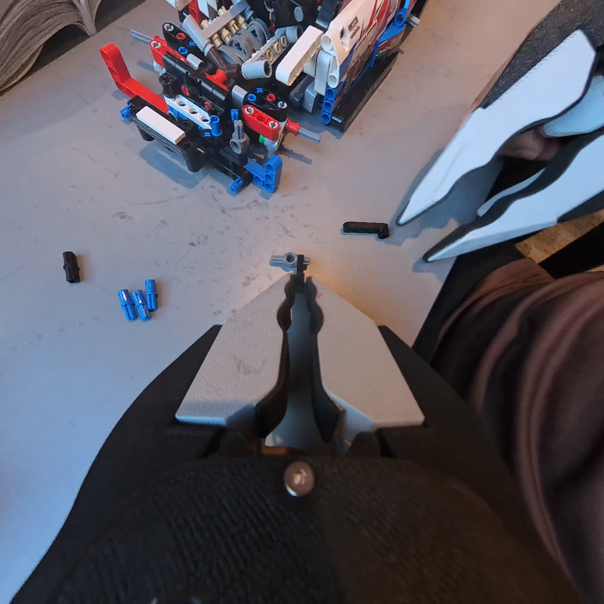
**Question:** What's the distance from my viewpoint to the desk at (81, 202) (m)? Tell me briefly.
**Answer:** Roughly 0.143 m.

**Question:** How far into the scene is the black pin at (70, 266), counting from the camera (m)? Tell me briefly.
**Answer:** Approximately 0.129 m.

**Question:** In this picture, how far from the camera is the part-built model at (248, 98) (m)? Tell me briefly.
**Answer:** 0.147 m, roughly.

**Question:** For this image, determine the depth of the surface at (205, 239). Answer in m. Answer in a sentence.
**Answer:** Its depth is about 0.151 m.

